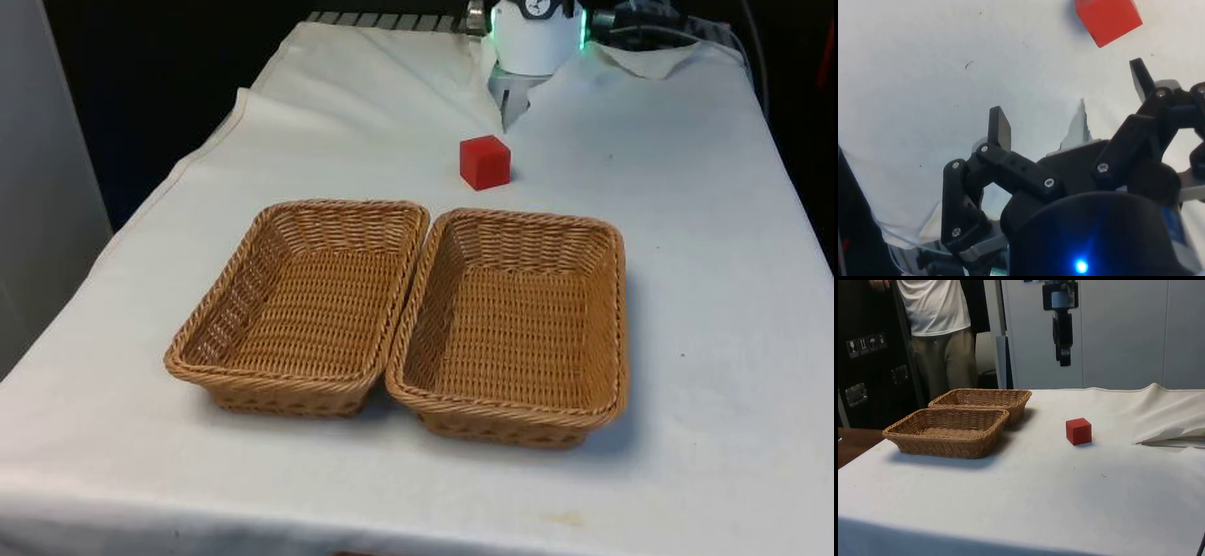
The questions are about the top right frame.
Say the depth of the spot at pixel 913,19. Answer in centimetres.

About 44.8 cm.

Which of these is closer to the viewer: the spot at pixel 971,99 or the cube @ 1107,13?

The cube @ 1107,13.

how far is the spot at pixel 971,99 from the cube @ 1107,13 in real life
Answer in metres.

About 0.221 m.

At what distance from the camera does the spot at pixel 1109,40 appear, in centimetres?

About 39.2 cm.

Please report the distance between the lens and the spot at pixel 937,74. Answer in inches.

About 19.5 in.

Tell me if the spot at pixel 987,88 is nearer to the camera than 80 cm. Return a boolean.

True

